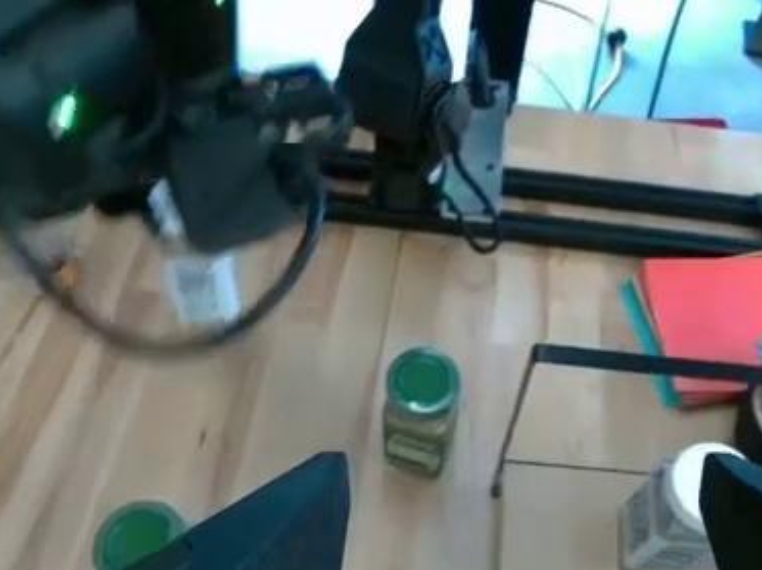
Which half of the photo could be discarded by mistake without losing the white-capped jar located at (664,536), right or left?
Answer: Left
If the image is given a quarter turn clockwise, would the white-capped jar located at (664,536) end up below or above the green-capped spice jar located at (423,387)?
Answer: Below
